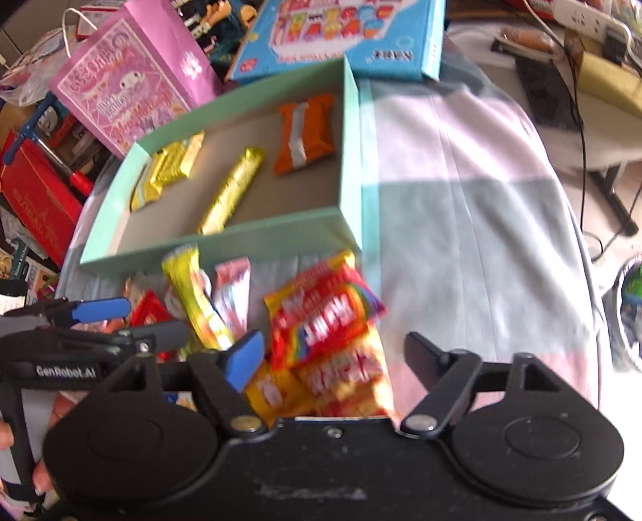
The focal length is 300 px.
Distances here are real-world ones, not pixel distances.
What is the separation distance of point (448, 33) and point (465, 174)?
379 millimetres

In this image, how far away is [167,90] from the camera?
360 mm

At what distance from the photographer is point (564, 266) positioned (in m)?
0.185

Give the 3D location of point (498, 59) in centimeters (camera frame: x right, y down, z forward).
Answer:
(27.6, -34.2, 35.0)

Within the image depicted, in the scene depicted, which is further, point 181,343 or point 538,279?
point 538,279

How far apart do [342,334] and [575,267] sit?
0.195m

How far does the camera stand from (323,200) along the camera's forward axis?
0.892ft

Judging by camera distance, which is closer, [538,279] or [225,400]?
[225,400]

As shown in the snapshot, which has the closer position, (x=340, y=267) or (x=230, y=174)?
(x=340, y=267)

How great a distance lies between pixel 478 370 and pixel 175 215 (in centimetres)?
37.3

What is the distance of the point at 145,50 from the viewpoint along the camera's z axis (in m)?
0.287

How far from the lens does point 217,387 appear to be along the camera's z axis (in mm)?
69

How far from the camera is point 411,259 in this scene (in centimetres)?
22.4

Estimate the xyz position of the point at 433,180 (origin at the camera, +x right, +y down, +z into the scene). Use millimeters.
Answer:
(90, -76, 249)

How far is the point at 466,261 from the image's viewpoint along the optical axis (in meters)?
0.211

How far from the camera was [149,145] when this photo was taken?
16.24 inches

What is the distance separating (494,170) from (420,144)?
7.7cm

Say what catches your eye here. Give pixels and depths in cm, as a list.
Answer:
- bedsheet (461, 200): 23.4 cm
